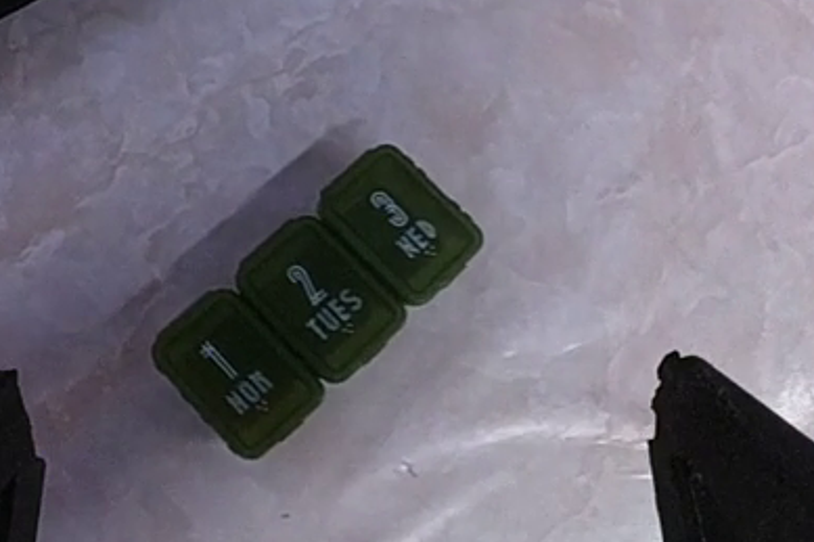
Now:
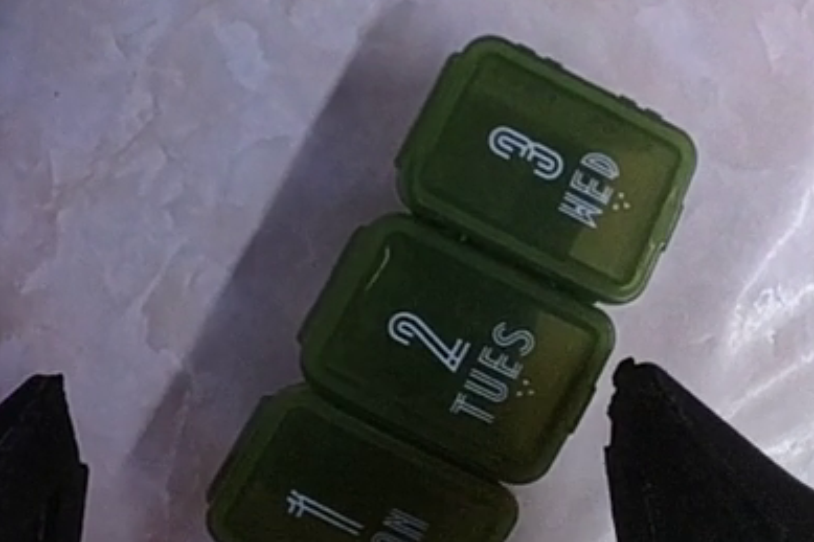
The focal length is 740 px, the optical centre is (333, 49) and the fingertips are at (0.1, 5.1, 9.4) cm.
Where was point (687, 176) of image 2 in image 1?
[473, 252]
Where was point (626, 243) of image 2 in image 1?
[426, 273]
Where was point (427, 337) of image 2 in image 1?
[306, 283]
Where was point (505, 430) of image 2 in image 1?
[330, 347]
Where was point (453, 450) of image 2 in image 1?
[298, 349]
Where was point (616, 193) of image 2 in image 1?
[429, 245]
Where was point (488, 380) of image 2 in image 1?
[330, 316]
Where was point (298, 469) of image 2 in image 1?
[214, 331]
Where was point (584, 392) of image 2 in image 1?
[379, 343]
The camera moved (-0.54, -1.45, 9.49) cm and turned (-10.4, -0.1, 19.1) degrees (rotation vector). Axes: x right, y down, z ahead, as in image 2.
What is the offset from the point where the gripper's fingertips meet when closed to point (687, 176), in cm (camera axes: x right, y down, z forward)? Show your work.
In image 1: (473, 252)
Lens distortion: too large to triangulate
Estimated depth ≈ 10.2 cm
Right of the camera ≈ 5.3 cm
Down from the camera ≈ 1.9 cm
Offset = (right, down, depth) − fingertips = (5.3, 1.9, 10.2) − (0.1, 5.1, 9.4) = (5.2, -3.2, 0.8) cm
Between the fingers? no
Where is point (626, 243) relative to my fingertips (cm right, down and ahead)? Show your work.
In image 1: (426, 273)
Lens distortion: large, but it mostly cancels out here
Without the rotation = (426, 273) rotated by (10.4, 0.1, -19.1) degrees = (468, 94)
Parallax in x = 468 − 626 = -158 px
Pixels from centre = 468 − 333 = 135 px
Depth = (focal length × move right − pixels from centre × move ahead) / parallax = (740 × (-0.54) − 135 × 9.49) / (-158) = (-399.6 − 1281.15) / (-158) = -1680.75 / (-158) = 10.6 cm
Right of the camera ≈ 4.5 cm
Down from the camera ≈ 3.0 cm
Offset = (right, down, depth) − fingertips = (4.5, 3.0, 10.6) − (0.1, 5.1, 9.4) = (4.4, -2.1, 1.2) cm
Between the fingers? no
